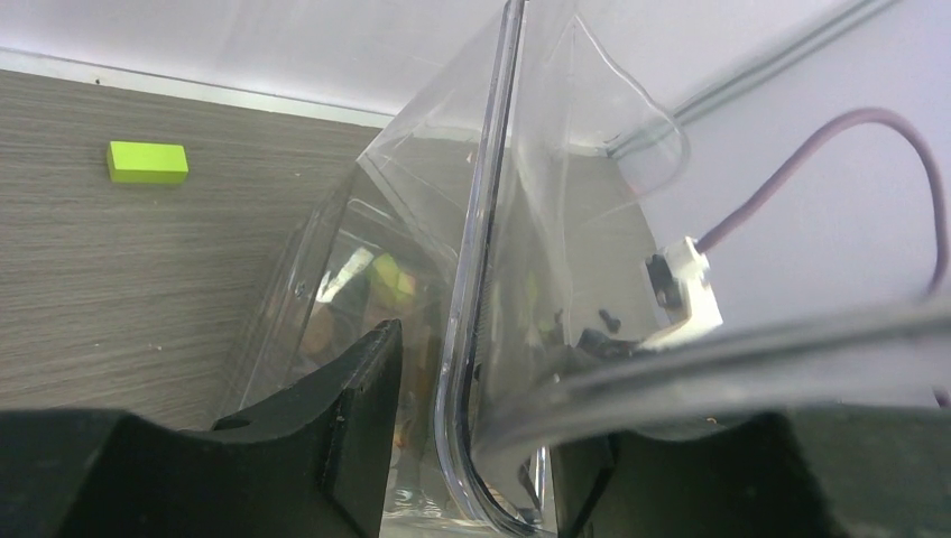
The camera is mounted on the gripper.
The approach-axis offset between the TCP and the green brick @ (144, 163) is 22.5 cm.
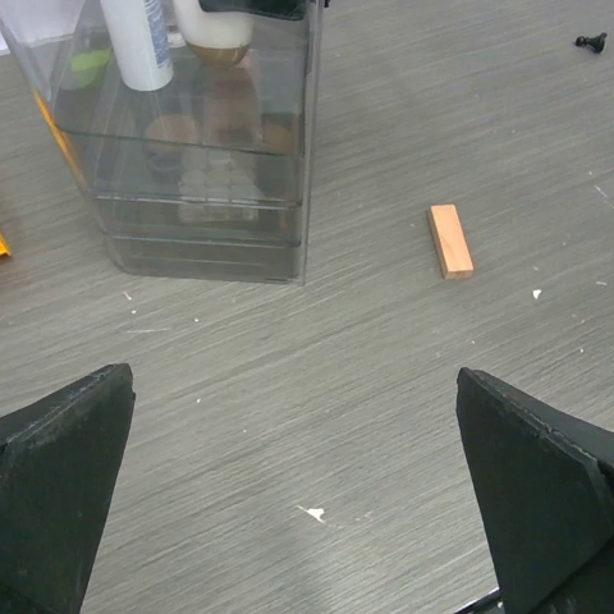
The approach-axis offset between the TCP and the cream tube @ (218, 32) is 37.0 cm.
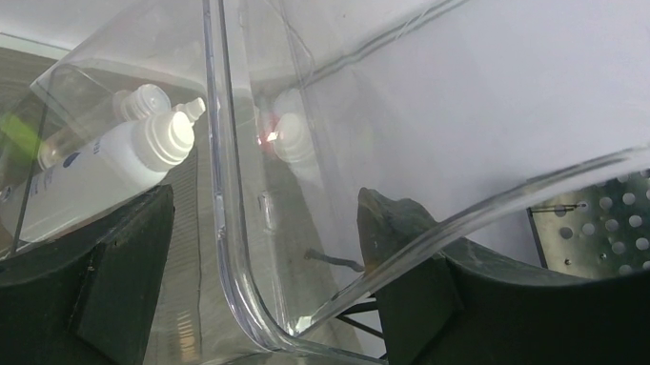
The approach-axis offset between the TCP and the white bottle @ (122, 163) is 7.4 cm.
